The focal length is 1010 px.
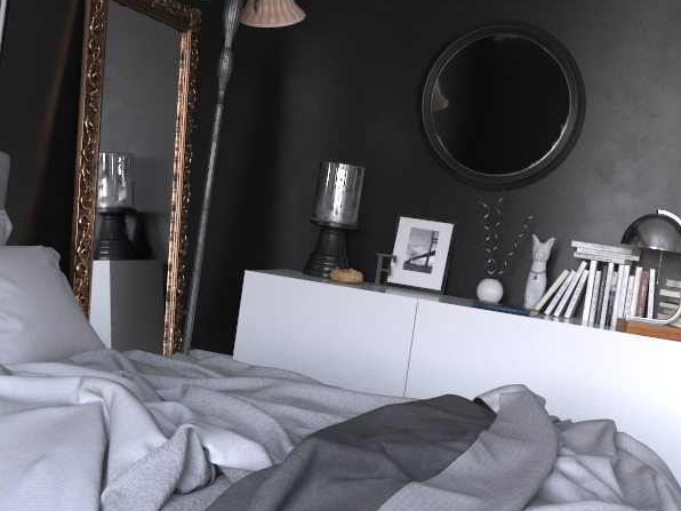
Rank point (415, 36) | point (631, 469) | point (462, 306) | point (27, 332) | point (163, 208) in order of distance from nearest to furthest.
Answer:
point (631, 469), point (27, 332), point (462, 306), point (163, 208), point (415, 36)

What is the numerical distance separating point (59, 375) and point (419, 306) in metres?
2.55

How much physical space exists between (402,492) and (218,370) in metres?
1.46

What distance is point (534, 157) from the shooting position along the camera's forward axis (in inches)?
211

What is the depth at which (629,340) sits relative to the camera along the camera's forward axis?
4.60 meters

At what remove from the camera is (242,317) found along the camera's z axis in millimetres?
5237

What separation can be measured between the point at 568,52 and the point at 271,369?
2824mm

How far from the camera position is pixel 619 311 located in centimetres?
491

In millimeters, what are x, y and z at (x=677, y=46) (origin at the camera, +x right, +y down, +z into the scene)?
(1750, -1089, 5154)

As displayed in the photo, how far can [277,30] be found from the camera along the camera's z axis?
19.3 ft

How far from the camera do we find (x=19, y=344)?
3116 millimetres

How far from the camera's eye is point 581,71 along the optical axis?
17.5ft

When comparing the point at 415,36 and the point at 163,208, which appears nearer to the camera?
the point at 163,208

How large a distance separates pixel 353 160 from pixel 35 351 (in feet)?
9.46

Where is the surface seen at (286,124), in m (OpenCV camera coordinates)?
(-0.31, -0.76, 5.87)

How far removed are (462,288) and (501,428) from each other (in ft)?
8.84

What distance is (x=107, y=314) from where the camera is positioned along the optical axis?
15.7 feet

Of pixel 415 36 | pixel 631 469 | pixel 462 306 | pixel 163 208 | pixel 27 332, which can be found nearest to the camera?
pixel 631 469

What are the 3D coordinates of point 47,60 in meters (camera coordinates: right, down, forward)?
(-1.22, -0.82, 4.33)

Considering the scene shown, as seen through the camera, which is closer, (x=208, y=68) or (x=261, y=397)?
(x=261, y=397)

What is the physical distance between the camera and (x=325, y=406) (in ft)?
9.84

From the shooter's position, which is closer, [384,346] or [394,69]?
[384,346]

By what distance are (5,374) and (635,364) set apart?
10.1 feet
